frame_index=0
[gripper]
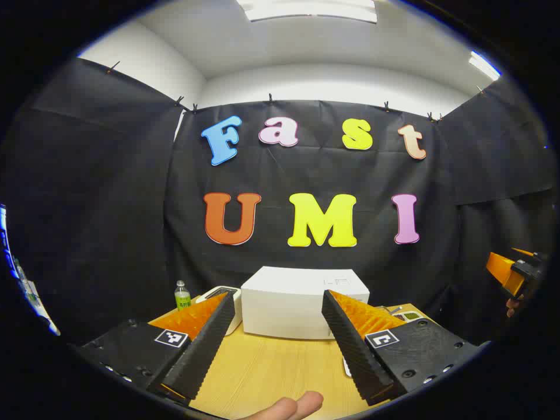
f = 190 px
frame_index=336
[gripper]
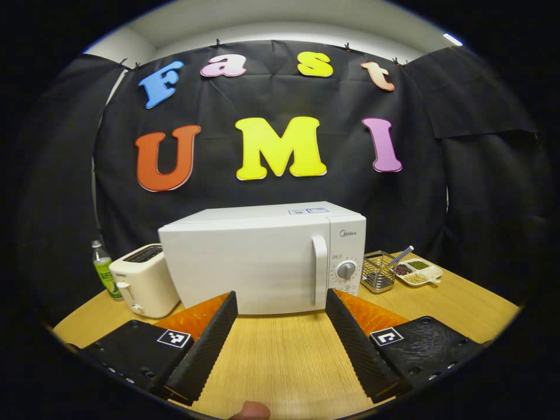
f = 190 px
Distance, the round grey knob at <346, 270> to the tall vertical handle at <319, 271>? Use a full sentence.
The tall vertical handle at <319, 271> lies at a distance from the round grey knob at <346, 270> of about 2 inches.
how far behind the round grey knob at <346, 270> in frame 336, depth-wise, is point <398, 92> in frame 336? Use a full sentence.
Point <398, 92> in frame 336 is farther from the camera than the round grey knob at <346, 270> in frame 336 by 14 inches.
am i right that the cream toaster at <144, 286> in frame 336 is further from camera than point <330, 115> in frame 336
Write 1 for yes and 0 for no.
0
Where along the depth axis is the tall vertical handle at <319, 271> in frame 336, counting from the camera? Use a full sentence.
The tall vertical handle at <319, 271> in frame 336 appears at a camera distance of 12 inches.
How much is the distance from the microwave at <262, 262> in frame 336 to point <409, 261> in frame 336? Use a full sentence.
Measured point to point, the microwave at <262, 262> in frame 336 and point <409, 261> in frame 336 are 20 inches apart.
